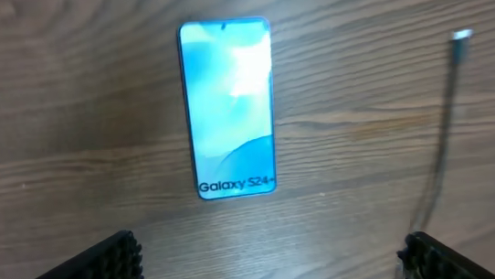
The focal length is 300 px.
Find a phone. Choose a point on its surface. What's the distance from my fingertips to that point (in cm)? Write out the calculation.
Where the fingertips would meet: at (261, 248), depth ≈ 9.5 cm
Phone: at (224, 46), depth ≈ 25.0 cm
Forward = object depth − fingertip depth = 25.0 − 9.5 = 15.5 cm
Right of the fingertips ≈ -3.3 cm
Down from the fingertips ≈ -11.5 cm
Distance = √(forward² + right² + down²) = √(15.5² + (-3.3)² + (-11.5)²) = 19.6 cm
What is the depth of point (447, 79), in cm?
30.1
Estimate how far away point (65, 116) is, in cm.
25.0
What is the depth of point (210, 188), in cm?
27.8
